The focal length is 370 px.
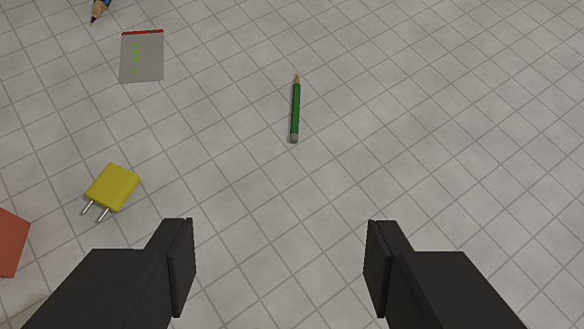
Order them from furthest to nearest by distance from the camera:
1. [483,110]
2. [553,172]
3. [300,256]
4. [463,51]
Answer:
[463,51] > [483,110] > [553,172] > [300,256]

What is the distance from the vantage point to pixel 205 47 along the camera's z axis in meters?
0.485

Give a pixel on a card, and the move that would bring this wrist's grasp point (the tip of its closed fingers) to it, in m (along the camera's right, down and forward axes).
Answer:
(141, 57), offset (-0.187, -0.167, 0.333)

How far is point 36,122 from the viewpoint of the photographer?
422 mm

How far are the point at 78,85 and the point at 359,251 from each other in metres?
0.383

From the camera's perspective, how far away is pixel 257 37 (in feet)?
1.632

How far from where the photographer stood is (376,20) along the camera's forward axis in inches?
20.58

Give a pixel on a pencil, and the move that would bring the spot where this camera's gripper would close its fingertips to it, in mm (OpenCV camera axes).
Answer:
[295, 111], offset (8, -93, 298)

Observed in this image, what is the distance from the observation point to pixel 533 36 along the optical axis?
52.5cm

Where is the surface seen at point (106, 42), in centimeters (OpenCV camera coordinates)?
(-24.1, -15.8, 47.9)

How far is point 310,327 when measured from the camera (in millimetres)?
340

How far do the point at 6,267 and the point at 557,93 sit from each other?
65.0 centimetres

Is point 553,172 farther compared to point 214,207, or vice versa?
point 553,172

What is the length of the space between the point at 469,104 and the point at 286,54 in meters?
0.242

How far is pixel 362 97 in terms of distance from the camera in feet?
1.513

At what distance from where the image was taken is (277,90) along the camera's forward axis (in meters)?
0.459

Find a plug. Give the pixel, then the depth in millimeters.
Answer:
[111,189], 374 millimeters

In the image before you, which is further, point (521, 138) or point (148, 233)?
point (521, 138)

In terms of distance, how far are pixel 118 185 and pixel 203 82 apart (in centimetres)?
16.2

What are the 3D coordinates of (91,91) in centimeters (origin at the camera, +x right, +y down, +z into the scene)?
(-24.1, -8.7, 44.4)
